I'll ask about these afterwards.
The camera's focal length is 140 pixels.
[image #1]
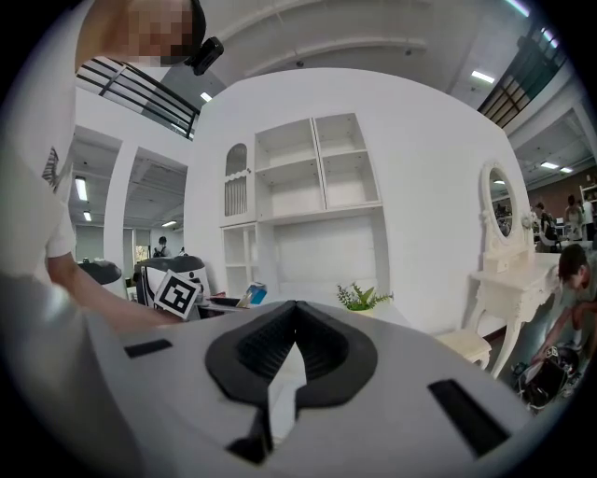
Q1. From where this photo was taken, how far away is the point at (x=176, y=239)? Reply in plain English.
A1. Roughly 519.0cm from the viewpoint.

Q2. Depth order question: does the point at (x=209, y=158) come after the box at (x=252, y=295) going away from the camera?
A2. yes

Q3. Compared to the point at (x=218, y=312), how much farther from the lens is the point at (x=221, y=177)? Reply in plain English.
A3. Around 67.8cm deeper.

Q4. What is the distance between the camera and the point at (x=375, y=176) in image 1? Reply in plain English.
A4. 65.3cm, roughly.

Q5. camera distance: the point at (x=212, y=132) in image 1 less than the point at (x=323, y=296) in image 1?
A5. no

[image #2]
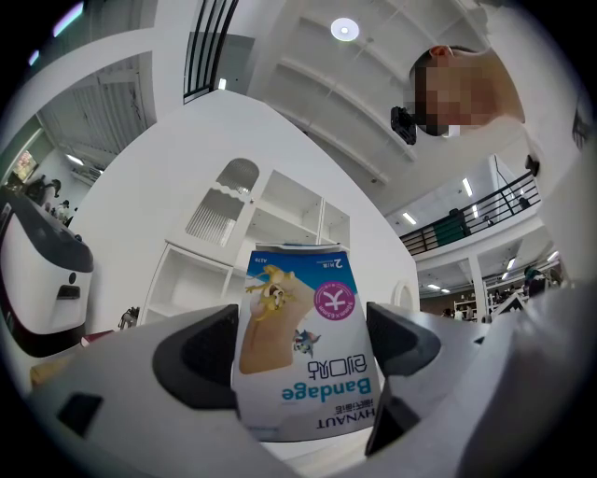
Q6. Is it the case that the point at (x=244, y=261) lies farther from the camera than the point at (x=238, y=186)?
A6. yes

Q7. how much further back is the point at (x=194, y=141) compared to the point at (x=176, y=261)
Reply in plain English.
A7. Looks like 40.1cm.

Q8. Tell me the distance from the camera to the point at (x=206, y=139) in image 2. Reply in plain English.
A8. 99.1cm, roughly.

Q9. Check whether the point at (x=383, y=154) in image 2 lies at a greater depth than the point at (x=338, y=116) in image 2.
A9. yes

